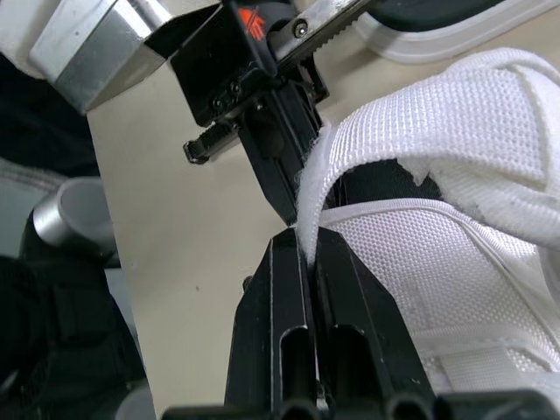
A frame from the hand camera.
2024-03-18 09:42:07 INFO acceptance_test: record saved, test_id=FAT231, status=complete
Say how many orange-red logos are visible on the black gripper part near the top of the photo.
One
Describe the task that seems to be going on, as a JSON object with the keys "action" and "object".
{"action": "gripping and pulling or fastening", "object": "white strap on a white mesh item"}
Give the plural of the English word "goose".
Geese
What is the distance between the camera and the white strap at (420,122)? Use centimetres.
About 7.6 centimetres.
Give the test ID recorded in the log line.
FAT231
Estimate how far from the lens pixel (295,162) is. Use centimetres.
Close to 13.5 centimetres.
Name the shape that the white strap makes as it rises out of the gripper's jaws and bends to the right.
A curved arch
